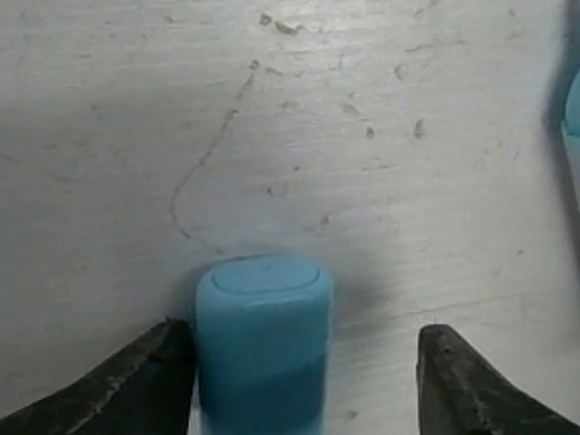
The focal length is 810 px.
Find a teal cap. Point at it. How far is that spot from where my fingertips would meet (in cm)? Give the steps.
Where the fingertips would meet: at (299, 340), depth ~ 14.9 cm
Teal cap: at (263, 388), depth ~ 13.8 cm
Ahead = object depth - fingertip depth = 13.8 - 14.9 = -1.1 cm
Right of the fingertips ~ -0.6 cm
Down from the fingertips ~ 0.7 cm
Distance = sqrt(ahead**2 + right**2 + down**2) = sqrt((-1.1)**2 + (-0.6)**2 + 0.7**2) = 1.4 cm
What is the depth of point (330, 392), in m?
0.170
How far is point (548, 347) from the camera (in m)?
0.186
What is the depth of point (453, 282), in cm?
16.7
